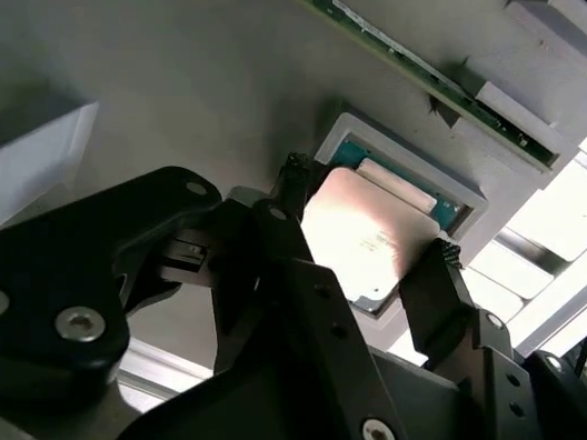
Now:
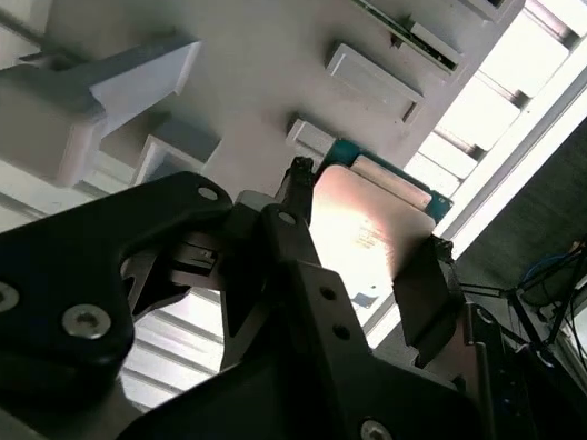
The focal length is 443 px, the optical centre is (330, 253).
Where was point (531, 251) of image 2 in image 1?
hidden
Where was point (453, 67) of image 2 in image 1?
[546, 157]
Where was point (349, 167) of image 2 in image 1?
moved
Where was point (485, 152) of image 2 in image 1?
[563, 262]
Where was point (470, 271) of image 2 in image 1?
hidden
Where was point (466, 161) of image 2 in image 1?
[537, 277]
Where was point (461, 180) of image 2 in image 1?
[527, 301]
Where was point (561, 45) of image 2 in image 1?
out of view
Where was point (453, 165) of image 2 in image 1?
[515, 281]
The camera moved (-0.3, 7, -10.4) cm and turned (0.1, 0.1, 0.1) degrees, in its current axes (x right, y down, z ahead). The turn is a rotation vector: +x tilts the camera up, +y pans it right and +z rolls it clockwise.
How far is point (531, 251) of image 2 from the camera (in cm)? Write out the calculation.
Match in image 1: hidden, so can't triangulate
Estimated depth ≈ 131.3 cm
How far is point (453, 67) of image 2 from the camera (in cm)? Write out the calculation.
Match in image 1: (546, 157)
Lens distortion: small
Without the rotation = (546, 157) rotated by (-0.1, -0.1, -0.1) degrees = (545, 158)
Parallax in x = 545 − 453 = 92 px
Pixels from centre = 545 − 330 = 215 px
Depth = (focal length × move right − pixels from centre × move ahead) ÷ parallax = (443 × (-0.3) − 215 × (-10.4)) ÷ 92 = (-132.9 − (-2236)) ÷ 92 = 2103.1 ÷ 92 = 22.9 cm
